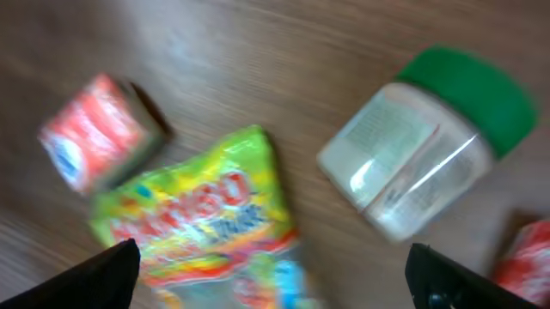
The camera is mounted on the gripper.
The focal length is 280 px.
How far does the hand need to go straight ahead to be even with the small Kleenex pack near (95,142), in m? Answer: 0.103 meters from the fingertips.
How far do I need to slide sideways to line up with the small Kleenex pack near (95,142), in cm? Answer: Estimate: 12.2 centimeters left.
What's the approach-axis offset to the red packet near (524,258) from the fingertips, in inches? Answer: 2.3 inches in the pointing direction.
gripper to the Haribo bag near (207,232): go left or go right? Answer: I'd say left.
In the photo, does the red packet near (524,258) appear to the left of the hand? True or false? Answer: False
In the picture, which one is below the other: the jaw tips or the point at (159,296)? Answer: In the picture, the point at (159,296) is below the jaw tips.
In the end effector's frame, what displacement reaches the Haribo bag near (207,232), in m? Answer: It's 0.043 meters left, 0.051 meters down and 0.072 meters forward in the gripper's frame.
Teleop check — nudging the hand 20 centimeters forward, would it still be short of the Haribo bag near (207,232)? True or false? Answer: False
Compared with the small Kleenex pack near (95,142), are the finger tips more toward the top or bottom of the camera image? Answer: The finger tips are closer to the bottom edge than the small Kleenex pack near (95,142).
